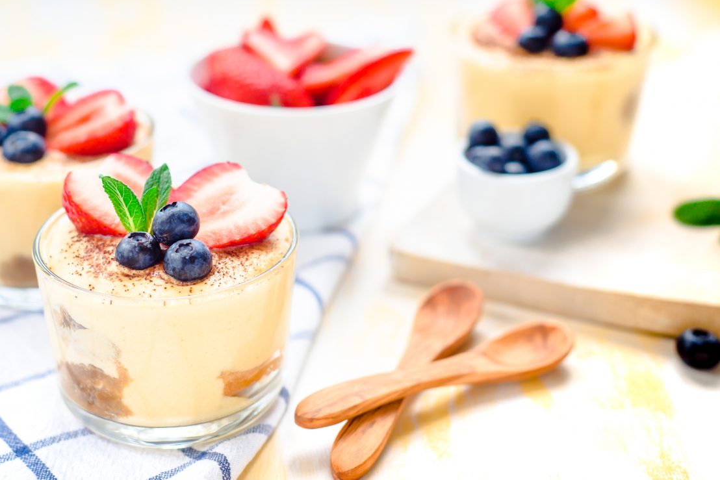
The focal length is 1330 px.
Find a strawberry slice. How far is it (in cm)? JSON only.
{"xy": [232, 205], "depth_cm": 44.4}
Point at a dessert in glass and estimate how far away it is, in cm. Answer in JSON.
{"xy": [167, 301], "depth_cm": 40.9}
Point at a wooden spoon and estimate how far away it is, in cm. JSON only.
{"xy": [455, 369], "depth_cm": 46.5}
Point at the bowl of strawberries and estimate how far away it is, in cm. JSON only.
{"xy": [298, 114], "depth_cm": 54.1}
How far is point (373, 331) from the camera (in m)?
0.506
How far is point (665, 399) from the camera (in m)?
0.466
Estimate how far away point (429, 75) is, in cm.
74.1
